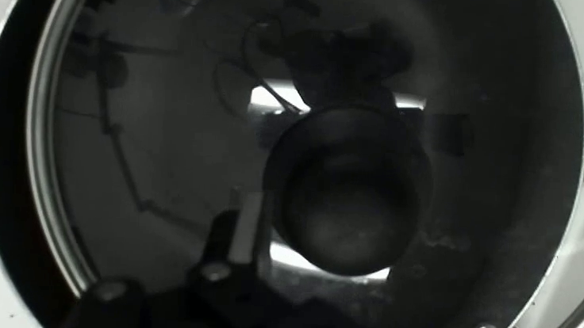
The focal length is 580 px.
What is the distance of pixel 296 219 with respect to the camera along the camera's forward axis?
0.575ft

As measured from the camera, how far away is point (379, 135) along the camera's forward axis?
0.17m

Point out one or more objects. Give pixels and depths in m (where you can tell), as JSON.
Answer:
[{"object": "dark knob", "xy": [353, 214], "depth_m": 0.172}, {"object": "lid", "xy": [484, 36]}, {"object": "pot", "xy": [4, 154]}]

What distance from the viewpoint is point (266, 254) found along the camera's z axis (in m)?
0.13

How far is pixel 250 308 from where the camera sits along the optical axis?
106 mm

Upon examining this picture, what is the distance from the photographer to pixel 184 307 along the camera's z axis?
11.4cm

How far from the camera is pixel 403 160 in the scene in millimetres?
173

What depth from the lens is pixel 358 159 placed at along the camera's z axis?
6.70 inches

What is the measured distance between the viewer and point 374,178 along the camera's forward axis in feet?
0.56
